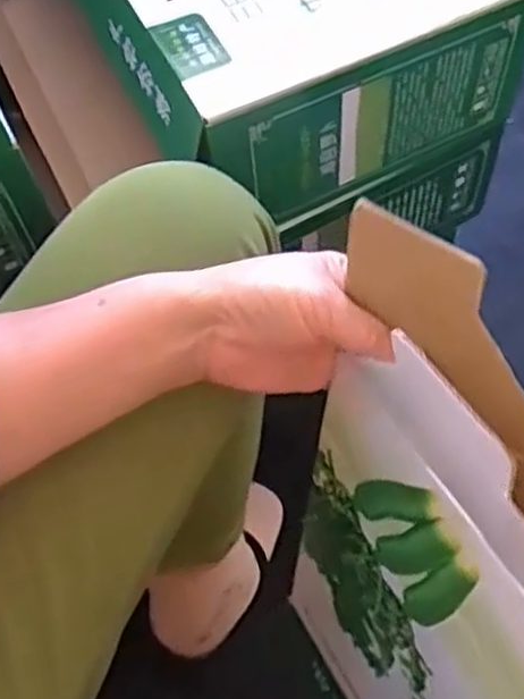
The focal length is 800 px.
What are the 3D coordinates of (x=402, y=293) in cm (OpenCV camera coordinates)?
(6.0, -2.5, 33.9)

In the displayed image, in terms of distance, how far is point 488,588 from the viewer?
14.33 inches

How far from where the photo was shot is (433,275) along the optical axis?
1.078 feet

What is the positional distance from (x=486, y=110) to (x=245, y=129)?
0.23 meters

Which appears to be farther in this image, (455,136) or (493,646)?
(455,136)

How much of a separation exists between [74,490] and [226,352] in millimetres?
97

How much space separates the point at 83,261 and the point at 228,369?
12.6cm

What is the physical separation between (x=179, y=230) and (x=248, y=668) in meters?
0.43

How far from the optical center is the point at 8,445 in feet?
1.25

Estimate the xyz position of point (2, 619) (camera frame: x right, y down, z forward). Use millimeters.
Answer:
(-120, 122, 403)

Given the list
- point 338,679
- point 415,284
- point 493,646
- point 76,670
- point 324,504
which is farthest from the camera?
point 338,679

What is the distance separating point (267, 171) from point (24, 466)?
255mm

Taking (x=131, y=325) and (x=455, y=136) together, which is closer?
(x=131, y=325)

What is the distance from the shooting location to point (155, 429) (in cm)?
40.7

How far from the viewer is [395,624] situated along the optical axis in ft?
1.53

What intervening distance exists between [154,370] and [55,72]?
0.53 metres

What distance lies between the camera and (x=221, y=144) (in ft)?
1.61

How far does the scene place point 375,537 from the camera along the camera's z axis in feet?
1.48

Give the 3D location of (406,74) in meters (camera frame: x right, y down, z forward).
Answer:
(0.098, -0.187, 0.517)

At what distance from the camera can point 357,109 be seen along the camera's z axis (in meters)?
0.52

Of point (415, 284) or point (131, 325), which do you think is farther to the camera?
point (131, 325)

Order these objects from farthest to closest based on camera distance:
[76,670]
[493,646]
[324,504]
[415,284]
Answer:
[324,504], [76,670], [493,646], [415,284]

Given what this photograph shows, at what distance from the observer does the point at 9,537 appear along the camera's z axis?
15.66 inches
